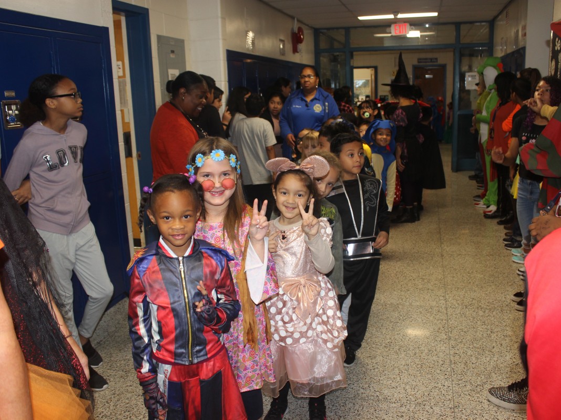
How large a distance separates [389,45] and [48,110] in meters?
8.23

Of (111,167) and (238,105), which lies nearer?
(111,167)

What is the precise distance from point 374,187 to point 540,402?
2017mm

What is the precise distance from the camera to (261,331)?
220 centimetres

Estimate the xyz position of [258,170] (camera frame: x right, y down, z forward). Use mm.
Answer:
(-200, -370, 4899)

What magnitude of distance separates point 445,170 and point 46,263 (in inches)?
370

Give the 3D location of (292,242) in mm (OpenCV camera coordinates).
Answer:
(54, 145, 2322)

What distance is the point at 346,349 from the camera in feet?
9.85

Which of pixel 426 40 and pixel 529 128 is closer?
pixel 529 128

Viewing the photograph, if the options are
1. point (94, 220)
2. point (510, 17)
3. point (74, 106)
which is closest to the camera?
point (74, 106)

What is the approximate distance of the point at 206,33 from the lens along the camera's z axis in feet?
18.0

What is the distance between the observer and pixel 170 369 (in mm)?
1831

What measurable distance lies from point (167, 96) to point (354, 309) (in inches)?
113

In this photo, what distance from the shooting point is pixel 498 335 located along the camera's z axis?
328 cm

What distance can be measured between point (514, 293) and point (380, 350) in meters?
1.41

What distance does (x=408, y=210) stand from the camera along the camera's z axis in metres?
6.26

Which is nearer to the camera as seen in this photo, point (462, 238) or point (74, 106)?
point (74, 106)

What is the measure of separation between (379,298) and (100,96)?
2.48 m

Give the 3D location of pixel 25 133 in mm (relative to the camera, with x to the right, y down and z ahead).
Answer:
(-1315, -395, 2733)

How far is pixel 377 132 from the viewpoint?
17.6ft

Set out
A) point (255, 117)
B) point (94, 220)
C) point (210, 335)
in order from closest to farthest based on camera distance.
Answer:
point (210, 335)
point (94, 220)
point (255, 117)

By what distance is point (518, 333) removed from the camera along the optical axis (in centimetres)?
329

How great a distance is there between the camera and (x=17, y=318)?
1209 mm
